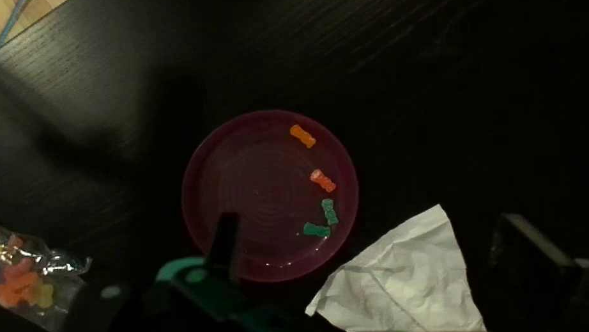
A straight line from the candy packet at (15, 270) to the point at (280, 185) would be 29 cm long.
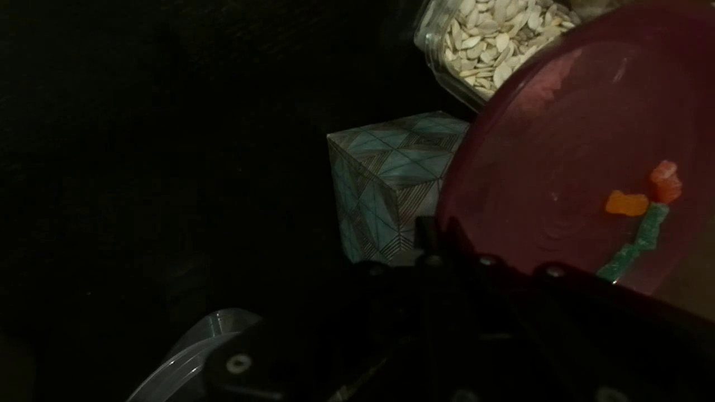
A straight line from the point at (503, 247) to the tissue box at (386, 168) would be 10 cm long.
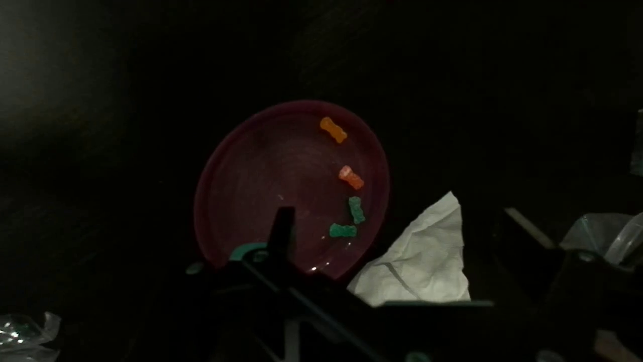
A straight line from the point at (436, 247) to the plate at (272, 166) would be 23 cm long.
